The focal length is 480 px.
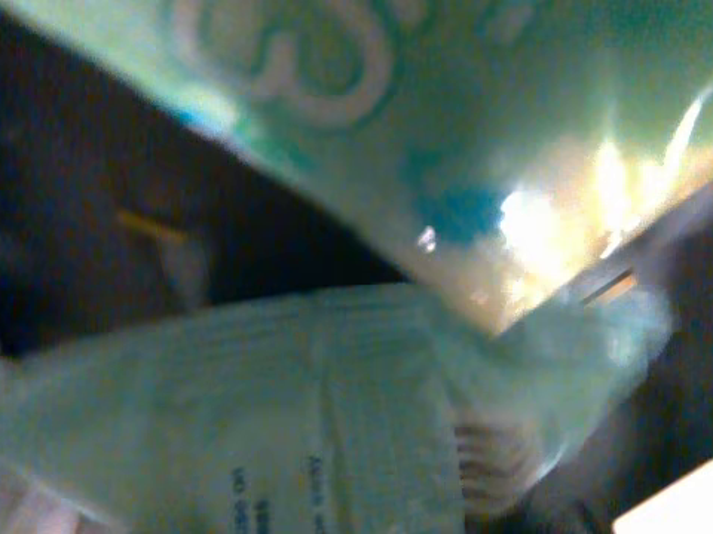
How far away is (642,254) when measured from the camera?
73 millimetres

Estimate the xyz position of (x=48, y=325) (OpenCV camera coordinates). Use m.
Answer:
(-0.074, 0.014, 0.114)

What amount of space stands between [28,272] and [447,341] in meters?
0.092

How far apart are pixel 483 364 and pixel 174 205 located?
66mm

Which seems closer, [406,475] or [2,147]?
[406,475]

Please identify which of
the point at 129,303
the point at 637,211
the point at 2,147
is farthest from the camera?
the point at 129,303

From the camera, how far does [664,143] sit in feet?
0.205

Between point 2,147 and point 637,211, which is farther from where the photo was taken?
point 2,147

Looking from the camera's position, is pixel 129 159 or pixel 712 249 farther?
pixel 129 159

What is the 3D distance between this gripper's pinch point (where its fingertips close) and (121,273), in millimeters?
60

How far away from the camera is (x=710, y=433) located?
73mm

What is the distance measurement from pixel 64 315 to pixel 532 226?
4.11 inches

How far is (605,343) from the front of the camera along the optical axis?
0.258ft

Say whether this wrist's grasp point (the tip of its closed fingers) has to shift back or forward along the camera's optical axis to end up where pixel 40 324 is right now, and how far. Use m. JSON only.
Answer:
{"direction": "forward", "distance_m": 0.019}

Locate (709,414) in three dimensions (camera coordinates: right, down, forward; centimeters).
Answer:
(5.4, 2.2, 7.3)

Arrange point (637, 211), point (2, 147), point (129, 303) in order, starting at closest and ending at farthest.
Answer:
point (637, 211) → point (2, 147) → point (129, 303)

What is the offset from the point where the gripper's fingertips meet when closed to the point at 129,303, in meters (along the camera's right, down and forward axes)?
(-0.049, -0.026, 0.014)

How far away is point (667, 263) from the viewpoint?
0.072 metres

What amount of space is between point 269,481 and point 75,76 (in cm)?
7.4

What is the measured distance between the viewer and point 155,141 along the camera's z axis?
8.8cm

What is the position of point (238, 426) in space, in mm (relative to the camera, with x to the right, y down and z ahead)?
(-18, 25, 75)

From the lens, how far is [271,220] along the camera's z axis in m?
0.095

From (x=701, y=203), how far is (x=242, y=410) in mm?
74

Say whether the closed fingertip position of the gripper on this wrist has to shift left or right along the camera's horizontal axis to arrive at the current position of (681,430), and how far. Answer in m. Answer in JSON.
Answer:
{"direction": "right", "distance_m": 0.054}

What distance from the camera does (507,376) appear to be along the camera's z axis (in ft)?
0.268

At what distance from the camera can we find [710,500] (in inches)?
2.88

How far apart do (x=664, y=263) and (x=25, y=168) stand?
0.371 ft
